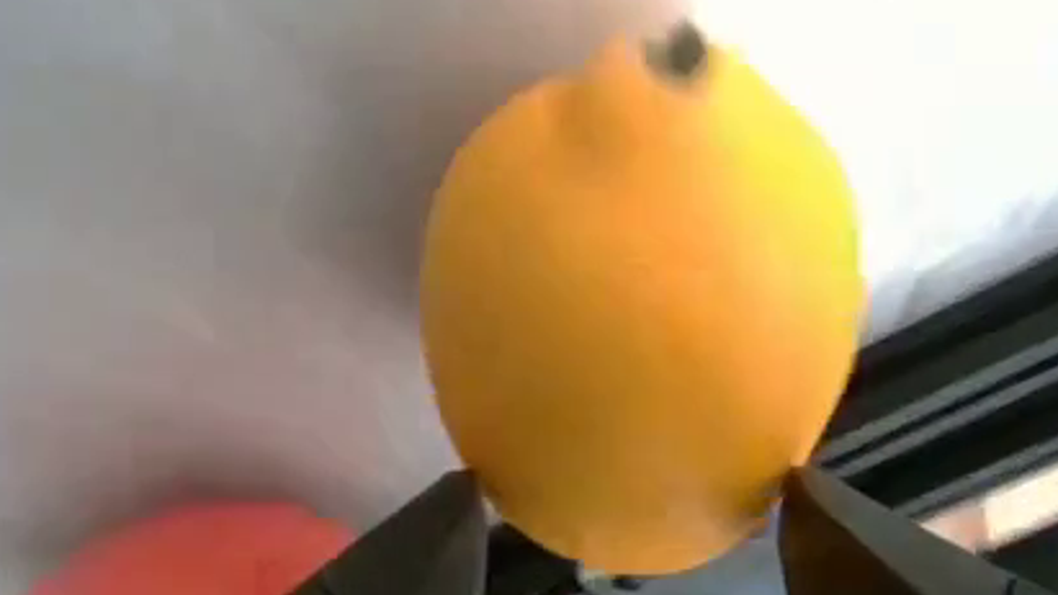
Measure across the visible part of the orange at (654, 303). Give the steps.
Physical span ≈ 5.6 cm
Opposite edges: (444, 418), (851, 197)
Apparent span = √((851 - 444)² + (418 - 197)²) = 463 px
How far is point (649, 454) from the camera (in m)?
0.10
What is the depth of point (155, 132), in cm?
11.2
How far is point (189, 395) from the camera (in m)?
0.15
